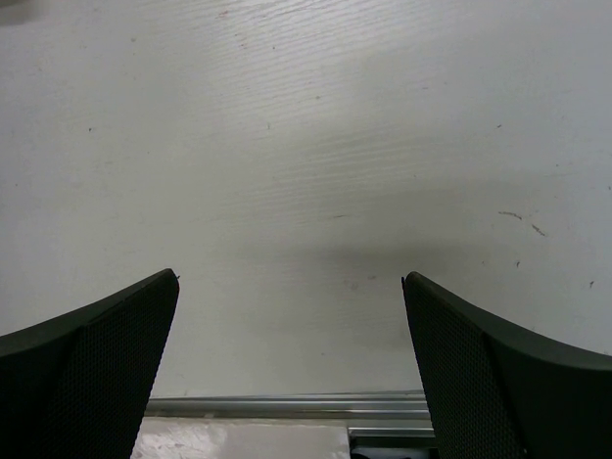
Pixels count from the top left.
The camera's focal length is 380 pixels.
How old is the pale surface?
I can't tell its age from the photo.
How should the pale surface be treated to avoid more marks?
Touch it lightly, without scraping.
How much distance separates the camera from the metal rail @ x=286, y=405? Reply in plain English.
From where the picture was taken, the metal rail @ x=286, y=405 is about 33.8 cm away.
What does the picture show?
A pale, scuffed flat surface seen between two dark gripper fingers, with a silvery metal strip along its lower edge.
